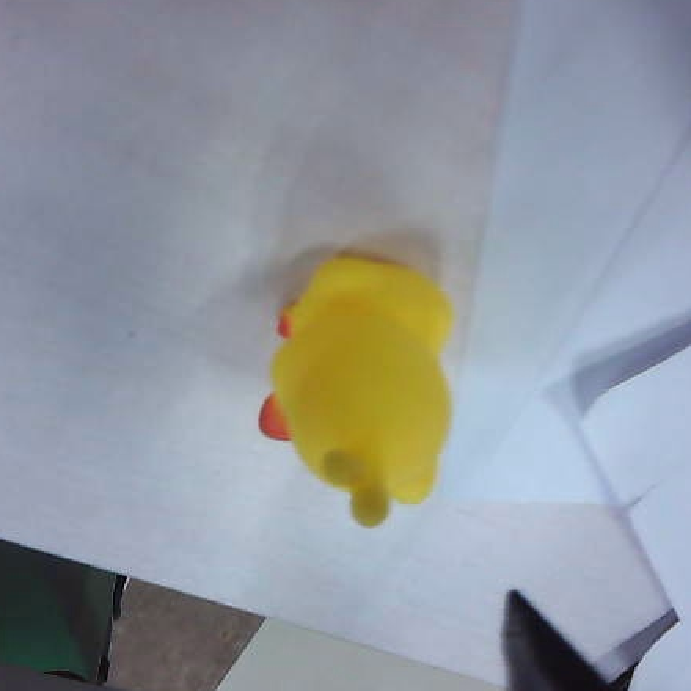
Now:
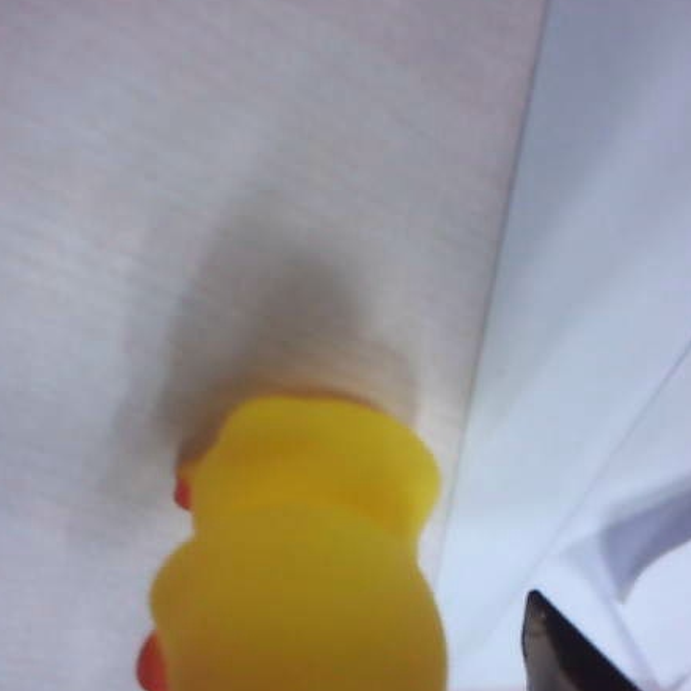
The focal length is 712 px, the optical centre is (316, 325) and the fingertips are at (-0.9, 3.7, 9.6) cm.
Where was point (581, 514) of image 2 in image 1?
[557, 360]
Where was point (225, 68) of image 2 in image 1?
[309, 40]
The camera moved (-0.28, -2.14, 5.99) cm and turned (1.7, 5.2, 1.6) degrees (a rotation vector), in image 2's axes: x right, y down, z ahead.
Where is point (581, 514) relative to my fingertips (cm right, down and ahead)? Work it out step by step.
Match in image 1: (557, 360)
Lens distortion: small
Without the rotation = (557, 360) rotated by (-1.7, -5.2, -1.6) degrees = (488, 374)
Disparity in y = 374 − 514 = -140 px
Pixels from centre = 374 − 325 = 49 px
Depth = (focal length × move down − pixels from centre × move ahead) / disparity = (712 × (-2.14) − 49 × 5.99) / (-140) = (-1523.68 − 293.51) / (-140) = -1817.19 / (-140) = 13.0 cm
Right of the camera = (x − centre x) × depth / focal length = (581 − 316) × 13.0 / 712 = 4.8 cm
Down from the camera = (y − centre y) × depth / focal length = (514 − 325) × 13.0 / 712 = 3.5 cm
Offset = (right, down, depth) − fingertips = (4.8, 3.5, 13.0) − (-0.9, 3.7, 9.6) = (5.7, -0.2, 3.4) cm
Between the fingers? no
